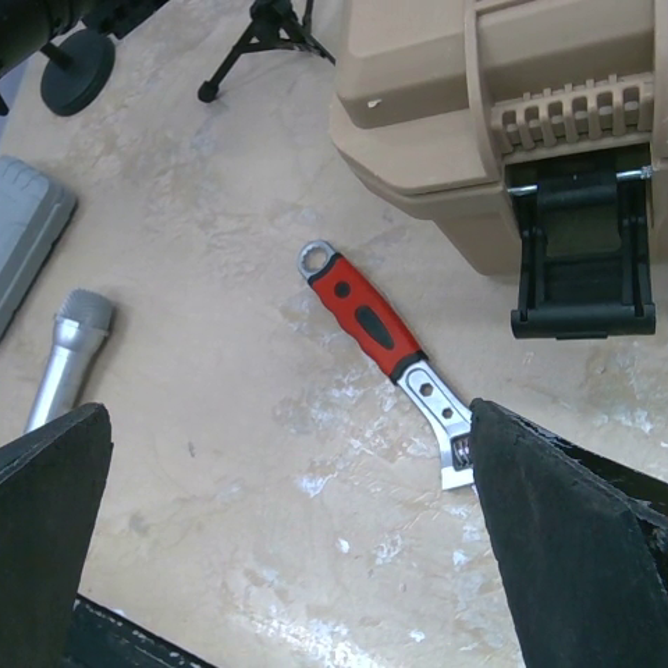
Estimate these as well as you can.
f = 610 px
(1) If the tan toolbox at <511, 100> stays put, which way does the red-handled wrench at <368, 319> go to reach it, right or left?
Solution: Right
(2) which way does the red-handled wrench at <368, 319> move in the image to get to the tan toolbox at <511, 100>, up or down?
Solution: Up
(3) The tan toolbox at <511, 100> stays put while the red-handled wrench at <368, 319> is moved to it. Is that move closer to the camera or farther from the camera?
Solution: Closer
